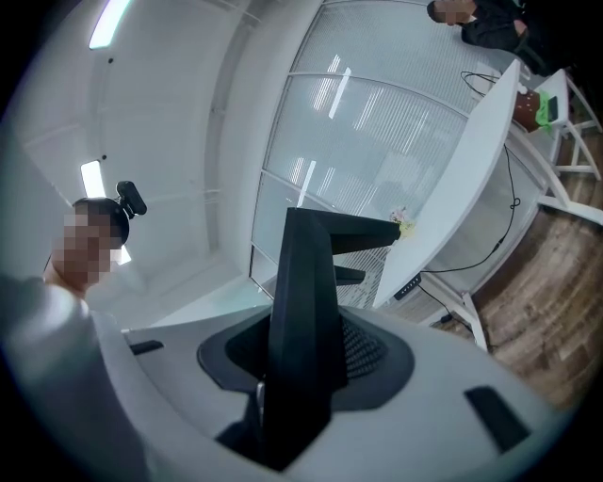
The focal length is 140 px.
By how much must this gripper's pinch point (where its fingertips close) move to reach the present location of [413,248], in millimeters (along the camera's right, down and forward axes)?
(501, -10, 445)

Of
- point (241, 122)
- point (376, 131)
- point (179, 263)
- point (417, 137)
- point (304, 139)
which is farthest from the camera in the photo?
point (179, 263)

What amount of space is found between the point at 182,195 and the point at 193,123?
40.39 inches

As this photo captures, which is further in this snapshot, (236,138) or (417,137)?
(236,138)

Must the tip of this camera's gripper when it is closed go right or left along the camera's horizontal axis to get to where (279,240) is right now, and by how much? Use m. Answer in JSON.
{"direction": "left", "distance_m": 0.275}

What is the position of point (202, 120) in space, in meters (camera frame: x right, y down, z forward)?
(-1.315, -1.528, 1.302)

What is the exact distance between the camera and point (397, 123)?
69.9cm

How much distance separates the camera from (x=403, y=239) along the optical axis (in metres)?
0.801

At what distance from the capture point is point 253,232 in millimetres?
1904

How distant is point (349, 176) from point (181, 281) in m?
3.302

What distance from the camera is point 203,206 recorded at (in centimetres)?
210.3

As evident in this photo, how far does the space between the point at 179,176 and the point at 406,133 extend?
8.390 feet

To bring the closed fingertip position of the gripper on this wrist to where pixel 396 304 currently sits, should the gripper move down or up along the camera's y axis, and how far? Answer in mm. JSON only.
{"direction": "down", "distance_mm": 604}

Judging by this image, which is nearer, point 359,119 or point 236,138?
point 359,119

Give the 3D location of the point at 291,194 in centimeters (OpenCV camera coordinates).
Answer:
(-11.6, -43.4, 136.3)

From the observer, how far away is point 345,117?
0.871 meters

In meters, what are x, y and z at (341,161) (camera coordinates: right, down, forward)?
(0.295, -0.598, 1.010)

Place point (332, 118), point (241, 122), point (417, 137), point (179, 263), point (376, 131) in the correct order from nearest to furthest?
point (417, 137) → point (376, 131) → point (332, 118) → point (241, 122) → point (179, 263)

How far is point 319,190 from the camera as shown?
1.192 metres

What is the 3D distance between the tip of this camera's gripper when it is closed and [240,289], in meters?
2.658

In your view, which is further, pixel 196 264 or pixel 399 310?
pixel 196 264

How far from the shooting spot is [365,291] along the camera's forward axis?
123.9 centimetres

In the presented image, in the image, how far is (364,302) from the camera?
1.283m

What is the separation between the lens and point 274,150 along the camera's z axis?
132.4 cm

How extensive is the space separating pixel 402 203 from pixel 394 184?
0.489 feet

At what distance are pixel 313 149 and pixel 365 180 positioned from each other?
0.520m

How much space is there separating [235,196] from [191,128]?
111.1cm
